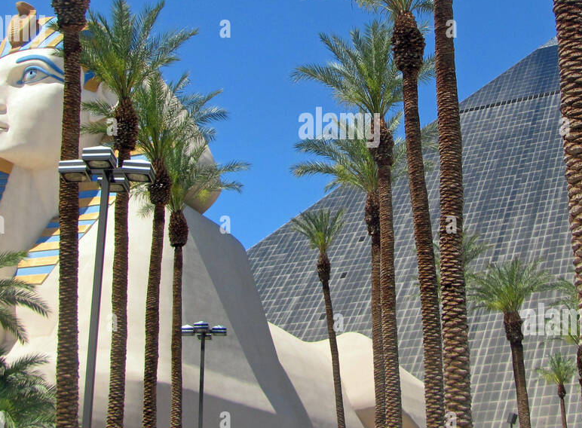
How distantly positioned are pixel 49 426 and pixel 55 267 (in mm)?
7363

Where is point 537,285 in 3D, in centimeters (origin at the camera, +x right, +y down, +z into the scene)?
(782, 227, 2754)

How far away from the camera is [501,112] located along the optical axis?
207 ft

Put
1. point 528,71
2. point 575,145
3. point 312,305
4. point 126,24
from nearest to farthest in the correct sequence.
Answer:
point 575,145 → point 126,24 → point 312,305 → point 528,71

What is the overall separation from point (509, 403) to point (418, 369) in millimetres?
5799

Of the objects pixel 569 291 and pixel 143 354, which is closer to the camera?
pixel 143 354

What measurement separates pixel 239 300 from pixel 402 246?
97.6ft

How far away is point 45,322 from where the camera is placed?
21.8 m

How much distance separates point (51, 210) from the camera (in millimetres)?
25184

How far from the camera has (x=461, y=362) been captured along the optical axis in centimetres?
1296

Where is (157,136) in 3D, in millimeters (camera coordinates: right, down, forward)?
(-2857, -1659, 18810)

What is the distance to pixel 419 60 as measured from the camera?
49.9ft

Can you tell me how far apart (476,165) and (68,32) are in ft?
155

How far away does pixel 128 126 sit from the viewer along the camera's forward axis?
16.9 m

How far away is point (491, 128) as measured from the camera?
6226cm

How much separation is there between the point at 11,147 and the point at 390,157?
11.1 m

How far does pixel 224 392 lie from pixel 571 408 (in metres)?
24.4

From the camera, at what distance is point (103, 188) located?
11.1m

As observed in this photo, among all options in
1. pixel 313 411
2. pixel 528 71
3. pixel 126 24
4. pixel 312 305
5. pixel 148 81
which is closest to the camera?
pixel 126 24

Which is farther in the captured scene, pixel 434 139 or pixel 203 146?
pixel 434 139

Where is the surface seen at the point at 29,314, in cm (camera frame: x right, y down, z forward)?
(-640, 245, 2196)

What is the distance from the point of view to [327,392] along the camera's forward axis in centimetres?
2836

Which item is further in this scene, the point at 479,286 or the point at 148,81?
the point at 479,286
